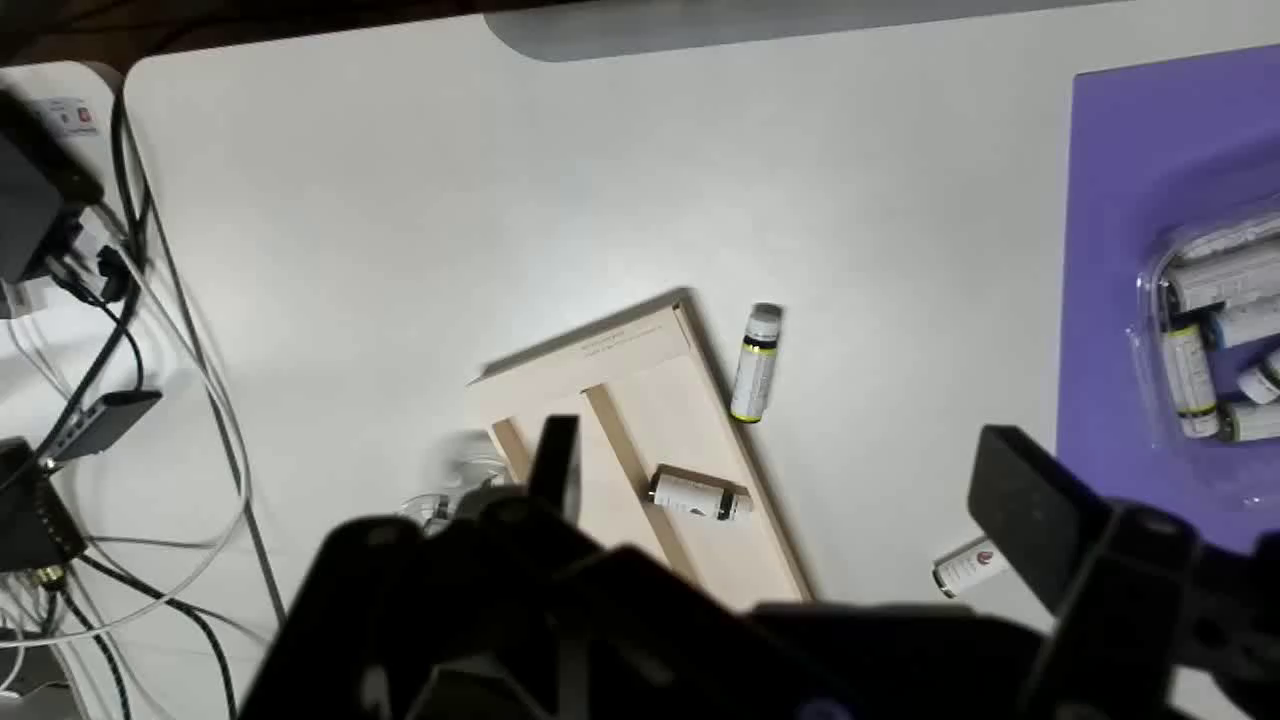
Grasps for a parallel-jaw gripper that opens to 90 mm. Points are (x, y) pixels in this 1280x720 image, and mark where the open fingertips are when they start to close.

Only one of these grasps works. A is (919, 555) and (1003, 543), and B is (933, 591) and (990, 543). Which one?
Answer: B

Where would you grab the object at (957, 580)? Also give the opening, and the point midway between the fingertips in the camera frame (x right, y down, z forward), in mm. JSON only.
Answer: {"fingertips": [[936, 544], [989, 582]], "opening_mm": 49, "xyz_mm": [240, 150, 552]}

